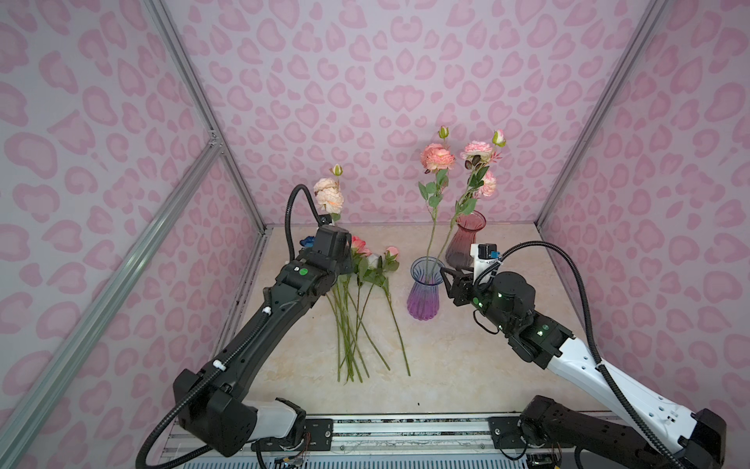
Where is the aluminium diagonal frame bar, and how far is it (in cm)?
(122, 280), 58.9 cm
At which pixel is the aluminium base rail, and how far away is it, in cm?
(370, 436), 76.4 cm
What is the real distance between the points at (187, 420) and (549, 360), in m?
0.577
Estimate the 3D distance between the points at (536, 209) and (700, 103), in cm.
59.8
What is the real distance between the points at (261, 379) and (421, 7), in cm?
108.2
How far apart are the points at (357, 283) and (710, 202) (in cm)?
92.6
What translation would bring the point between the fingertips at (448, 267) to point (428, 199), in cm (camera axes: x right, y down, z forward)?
-4.3, -17.8, 4.1
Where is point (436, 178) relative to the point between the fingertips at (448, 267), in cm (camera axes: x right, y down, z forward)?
-2.4, -23.1, 3.1
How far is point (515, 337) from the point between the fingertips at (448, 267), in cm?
23.7
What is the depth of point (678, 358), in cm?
69.7
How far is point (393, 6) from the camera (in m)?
0.732
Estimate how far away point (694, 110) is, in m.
0.649
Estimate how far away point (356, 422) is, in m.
0.777
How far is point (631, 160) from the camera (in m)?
0.814
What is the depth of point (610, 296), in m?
0.901
